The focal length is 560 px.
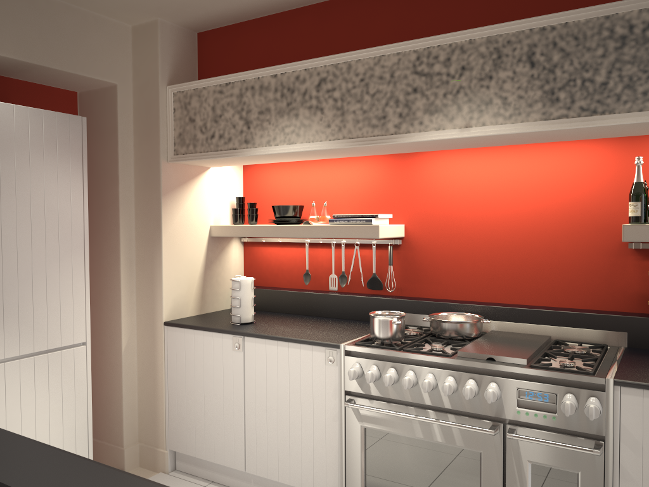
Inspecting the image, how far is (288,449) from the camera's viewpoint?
127 inches

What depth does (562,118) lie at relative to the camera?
246cm

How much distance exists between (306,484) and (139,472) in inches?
52.0

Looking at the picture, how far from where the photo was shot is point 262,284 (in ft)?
14.2

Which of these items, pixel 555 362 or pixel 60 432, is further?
pixel 60 432

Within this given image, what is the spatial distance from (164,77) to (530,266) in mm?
2608

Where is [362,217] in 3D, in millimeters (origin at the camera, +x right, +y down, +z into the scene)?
(236, -144, 3522)

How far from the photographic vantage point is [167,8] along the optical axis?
3.51 metres

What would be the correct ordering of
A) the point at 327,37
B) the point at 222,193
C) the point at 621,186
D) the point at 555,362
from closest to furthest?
the point at 555,362 < the point at 621,186 < the point at 327,37 < the point at 222,193

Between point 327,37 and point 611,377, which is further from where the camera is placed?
point 327,37

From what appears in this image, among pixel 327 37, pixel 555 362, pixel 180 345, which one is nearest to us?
pixel 555 362

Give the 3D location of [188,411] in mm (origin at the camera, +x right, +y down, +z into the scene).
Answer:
(-881, 1112, 3643)

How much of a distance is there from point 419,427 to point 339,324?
0.97 meters

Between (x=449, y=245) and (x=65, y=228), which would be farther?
(x=449, y=245)

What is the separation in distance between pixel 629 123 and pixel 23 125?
2863 mm

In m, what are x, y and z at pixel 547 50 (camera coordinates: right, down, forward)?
(0.99, -0.84, 2.49)

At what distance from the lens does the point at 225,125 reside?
3488 millimetres

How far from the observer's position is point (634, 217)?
2.72 metres

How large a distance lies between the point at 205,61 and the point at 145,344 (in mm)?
2004

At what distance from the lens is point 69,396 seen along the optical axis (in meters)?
3.12

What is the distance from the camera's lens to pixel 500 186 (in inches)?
132

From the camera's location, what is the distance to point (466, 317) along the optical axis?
3.31 meters

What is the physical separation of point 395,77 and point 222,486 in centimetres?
268
